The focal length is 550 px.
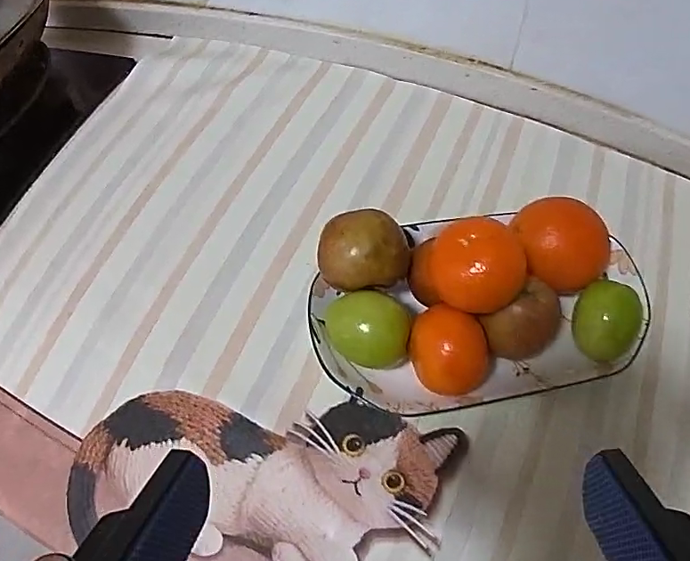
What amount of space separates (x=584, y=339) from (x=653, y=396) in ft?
0.301

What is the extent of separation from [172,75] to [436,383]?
479mm

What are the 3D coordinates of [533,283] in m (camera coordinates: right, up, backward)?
(0.132, -0.002, -0.367)

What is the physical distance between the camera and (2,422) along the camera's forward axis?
15.26 inches

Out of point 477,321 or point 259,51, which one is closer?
point 477,321

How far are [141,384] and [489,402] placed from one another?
0.873 ft

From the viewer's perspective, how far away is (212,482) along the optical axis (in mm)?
366

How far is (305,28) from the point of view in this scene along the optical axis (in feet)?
1.881

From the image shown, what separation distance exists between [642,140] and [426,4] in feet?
0.879

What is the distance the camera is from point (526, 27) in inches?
18.73

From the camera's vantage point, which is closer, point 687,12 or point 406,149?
point 687,12

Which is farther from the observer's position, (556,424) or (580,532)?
(556,424)

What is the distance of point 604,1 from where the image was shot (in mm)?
412

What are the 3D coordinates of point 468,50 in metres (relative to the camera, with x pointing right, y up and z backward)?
(0.126, 0.243, -0.528)

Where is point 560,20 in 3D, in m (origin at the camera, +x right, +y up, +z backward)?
(0.200, 0.252, -0.452)

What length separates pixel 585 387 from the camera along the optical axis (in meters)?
0.395

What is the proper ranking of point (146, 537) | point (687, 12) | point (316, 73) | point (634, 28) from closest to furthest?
point (146, 537)
point (687, 12)
point (634, 28)
point (316, 73)

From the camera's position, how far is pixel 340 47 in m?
0.576

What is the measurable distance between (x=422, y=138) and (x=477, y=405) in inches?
11.24

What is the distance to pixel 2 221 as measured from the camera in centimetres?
49.5

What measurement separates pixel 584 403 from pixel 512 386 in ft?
0.223

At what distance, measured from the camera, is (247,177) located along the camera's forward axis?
0.511 m

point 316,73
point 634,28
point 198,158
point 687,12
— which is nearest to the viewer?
point 687,12
